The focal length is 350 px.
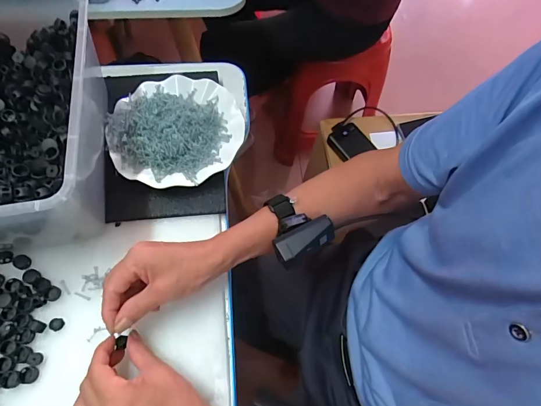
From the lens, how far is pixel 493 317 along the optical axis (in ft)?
0.774

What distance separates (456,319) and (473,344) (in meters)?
0.023

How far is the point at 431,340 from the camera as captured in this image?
0.296 meters

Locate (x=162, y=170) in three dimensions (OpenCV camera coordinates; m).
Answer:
(-0.142, -0.043, 0.466)

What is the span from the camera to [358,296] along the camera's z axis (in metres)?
0.435

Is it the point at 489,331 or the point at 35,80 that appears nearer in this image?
the point at 489,331

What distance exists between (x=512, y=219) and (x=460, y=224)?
56mm

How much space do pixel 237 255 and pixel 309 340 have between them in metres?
0.209

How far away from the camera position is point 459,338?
0.873 ft

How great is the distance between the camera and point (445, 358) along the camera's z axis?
0.277m

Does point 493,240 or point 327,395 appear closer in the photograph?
point 493,240

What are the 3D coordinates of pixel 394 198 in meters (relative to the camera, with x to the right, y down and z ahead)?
(0.149, -0.005, 0.424)

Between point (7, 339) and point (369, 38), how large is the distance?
2.948ft

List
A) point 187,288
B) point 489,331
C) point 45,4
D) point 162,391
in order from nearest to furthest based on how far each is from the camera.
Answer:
point 489,331 < point 162,391 < point 187,288 < point 45,4

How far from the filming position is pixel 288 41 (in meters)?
0.857

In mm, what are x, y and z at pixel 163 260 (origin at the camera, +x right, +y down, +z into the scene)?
(-111, 60, 365)

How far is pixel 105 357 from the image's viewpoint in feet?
1.122

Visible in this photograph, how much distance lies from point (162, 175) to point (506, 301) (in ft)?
1.284

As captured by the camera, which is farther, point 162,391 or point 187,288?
point 187,288

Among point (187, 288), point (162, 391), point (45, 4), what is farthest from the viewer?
point (45, 4)

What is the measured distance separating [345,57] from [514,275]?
80.6 cm

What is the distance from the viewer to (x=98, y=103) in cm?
49.8

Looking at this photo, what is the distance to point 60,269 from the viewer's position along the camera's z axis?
1.399 ft
